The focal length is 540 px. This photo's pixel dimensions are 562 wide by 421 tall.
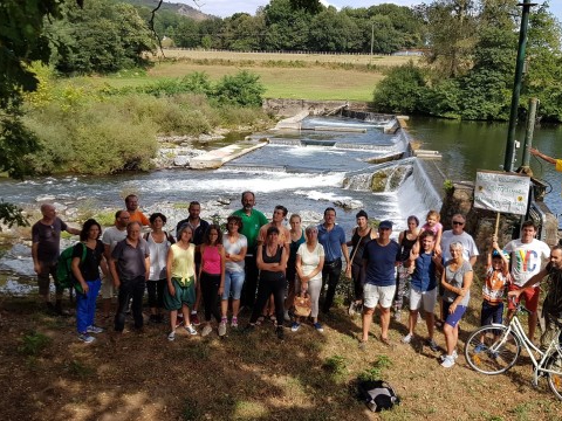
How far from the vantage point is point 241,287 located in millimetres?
7084

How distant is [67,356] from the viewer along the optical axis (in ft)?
20.5

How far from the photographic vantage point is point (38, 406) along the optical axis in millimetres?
5334

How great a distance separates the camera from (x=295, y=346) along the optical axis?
264 inches

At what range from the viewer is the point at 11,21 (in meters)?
2.56

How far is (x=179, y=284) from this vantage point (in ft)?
21.9

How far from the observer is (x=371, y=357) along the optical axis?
6541mm

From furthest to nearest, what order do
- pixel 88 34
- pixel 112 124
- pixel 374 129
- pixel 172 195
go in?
pixel 88 34 → pixel 374 129 → pixel 112 124 → pixel 172 195

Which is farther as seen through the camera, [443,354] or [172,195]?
[172,195]

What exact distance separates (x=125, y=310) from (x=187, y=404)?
179 centimetres

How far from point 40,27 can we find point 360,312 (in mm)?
5964

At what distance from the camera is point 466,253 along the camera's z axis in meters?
6.59

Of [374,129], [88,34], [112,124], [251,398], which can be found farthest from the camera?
[88,34]

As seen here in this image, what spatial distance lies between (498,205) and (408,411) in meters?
3.64

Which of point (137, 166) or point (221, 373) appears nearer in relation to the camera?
point (221, 373)

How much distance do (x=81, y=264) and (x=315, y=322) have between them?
302cm

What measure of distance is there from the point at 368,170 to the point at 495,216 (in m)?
13.1

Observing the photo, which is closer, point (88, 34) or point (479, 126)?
point (479, 126)

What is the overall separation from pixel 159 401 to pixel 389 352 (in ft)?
9.27

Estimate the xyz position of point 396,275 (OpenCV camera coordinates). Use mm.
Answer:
(1561, 879, 7188)

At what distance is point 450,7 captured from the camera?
2181 inches

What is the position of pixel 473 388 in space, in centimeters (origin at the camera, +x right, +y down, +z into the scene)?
(215, 199, 588)

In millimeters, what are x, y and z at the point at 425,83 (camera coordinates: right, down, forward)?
(14908, -13092, 54613)
